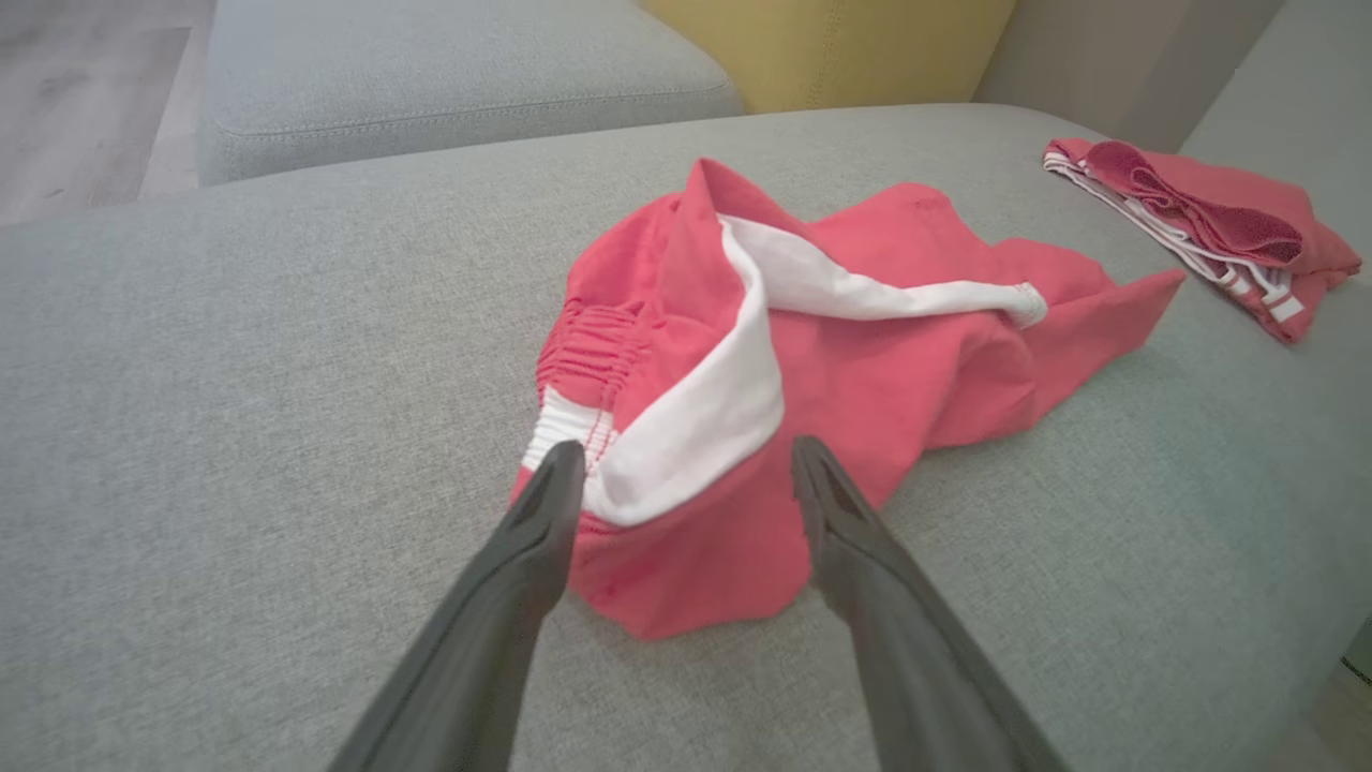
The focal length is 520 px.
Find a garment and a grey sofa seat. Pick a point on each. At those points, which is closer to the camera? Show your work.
Garment: pixel (741, 339), depth ~ 10.9 cm
Grey sofa seat: pixel (345, 78), depth ~ 45.3 cm
Comparison: 10.9 < 45.3
Answer: garment
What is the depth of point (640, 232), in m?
0.208
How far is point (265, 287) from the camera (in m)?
0.223
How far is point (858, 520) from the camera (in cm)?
8.3
